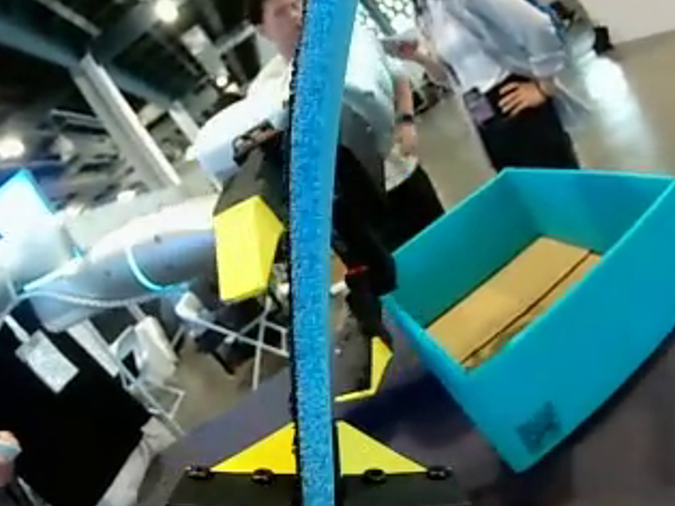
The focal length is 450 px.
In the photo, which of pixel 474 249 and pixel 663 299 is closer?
pixel 663 299

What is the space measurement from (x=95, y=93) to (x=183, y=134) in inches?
64.83

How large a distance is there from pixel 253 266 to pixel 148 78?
7.815 m

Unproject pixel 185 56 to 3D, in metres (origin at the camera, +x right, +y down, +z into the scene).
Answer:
(-2.502, -3.274, 6.707)

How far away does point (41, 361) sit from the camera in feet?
2.519

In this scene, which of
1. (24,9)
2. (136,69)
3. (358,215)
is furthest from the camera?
(136,69)

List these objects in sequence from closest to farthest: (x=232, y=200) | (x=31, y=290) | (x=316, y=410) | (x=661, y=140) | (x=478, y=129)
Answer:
(x=316, y=410) < (x=232, y=200) < (x=31, y=290) < (x=478, y=129) < (x=661, y=140)

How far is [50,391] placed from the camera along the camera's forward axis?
2.506ft

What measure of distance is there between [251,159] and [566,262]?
21.86 inches

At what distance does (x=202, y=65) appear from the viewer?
22.294 feet

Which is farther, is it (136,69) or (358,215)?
(136,69)

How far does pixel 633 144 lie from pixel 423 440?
9.613 feet

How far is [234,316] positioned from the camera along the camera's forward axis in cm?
271.5

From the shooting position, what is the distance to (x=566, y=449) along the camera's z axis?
361 millimetres

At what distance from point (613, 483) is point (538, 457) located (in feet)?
0.280

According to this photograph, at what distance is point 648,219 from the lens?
343mm

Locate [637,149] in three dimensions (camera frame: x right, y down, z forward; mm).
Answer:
(1969, -684, 2431)

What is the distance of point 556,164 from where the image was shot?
119.4cm

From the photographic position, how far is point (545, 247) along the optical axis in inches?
26.83

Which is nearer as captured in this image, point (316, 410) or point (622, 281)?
point (316, 410)

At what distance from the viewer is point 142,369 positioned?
3.497 metres

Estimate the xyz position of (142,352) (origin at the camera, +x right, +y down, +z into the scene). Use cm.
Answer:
(-168.2, 86.1, 358.3)

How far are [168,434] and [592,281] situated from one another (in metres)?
0.991
